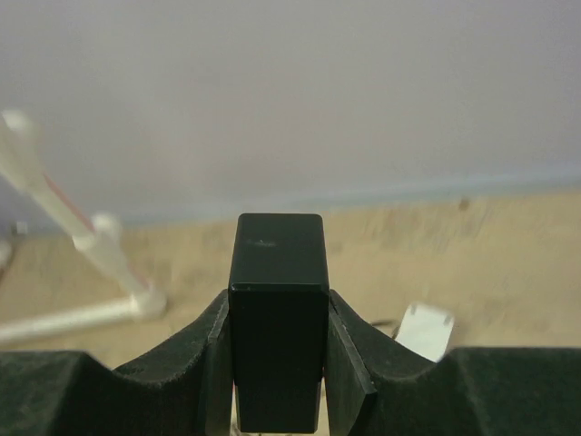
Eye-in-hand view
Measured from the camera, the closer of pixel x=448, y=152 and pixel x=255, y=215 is pixel x=255, y=215.
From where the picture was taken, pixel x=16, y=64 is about 52.4 centimetres away.
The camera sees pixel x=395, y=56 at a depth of 45.3 centimetres.
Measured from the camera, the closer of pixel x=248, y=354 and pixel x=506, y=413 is pixel x=506, y=413.
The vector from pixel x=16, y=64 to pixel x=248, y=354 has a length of 59.2 centimetres.
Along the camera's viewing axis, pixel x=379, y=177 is 59.3 centimetres out.
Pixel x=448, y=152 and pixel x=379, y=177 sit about 10.3 centimetres from each other.
